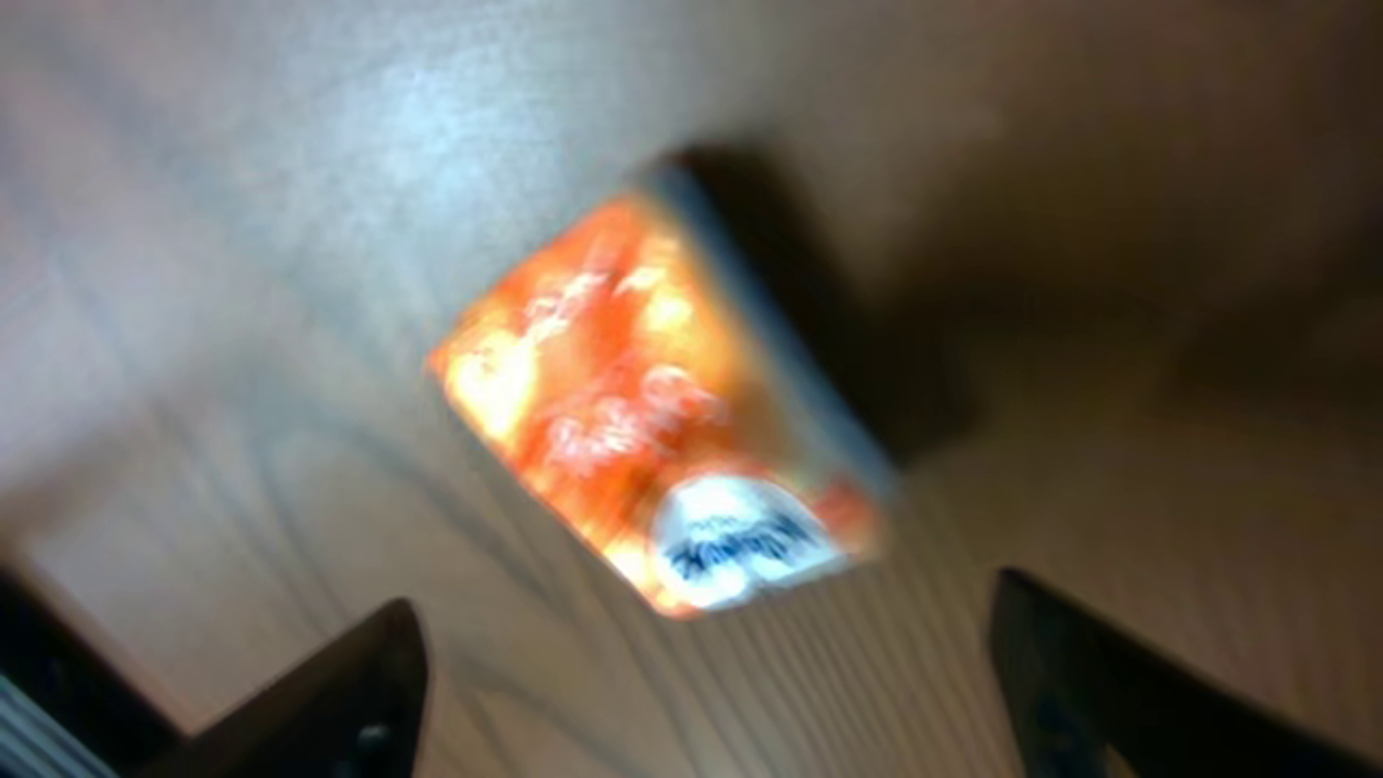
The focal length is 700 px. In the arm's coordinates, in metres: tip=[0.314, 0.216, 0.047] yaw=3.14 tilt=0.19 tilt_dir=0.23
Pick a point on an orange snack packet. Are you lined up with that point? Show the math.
Orange snack packet: at (636, 385)
Spot straight below the gripper: (715, 518)
Gap right in the picture: about -0.014 m
Gap up in the picture: about 0.023 m
Picture right, in the arm's axes = (cos(yaw), sin(yaw)) = (cos(3.14), sin(3.14)) = (-1.000, 0.002)
Picture up, in the arm's axes = (-sin(yaw), cos(yaw)) = (-0.002, -1.000)
Move = gap right * picture right + gap up * picture up = -0.014 * (-1.000, 0.002) + 0.023 * (-0.002, -1.000) = (0.014, -0.023) m
Goal = tip + move = (0.314, 0.216) + (0.014, -0.023) = (0.328, 0.193) m
Distance to move = sqrt(0.014^2 + (-0.023)^2) = 0.027 m
Lined up (within 0.02 m)? 0.027 >= 0.02, so no
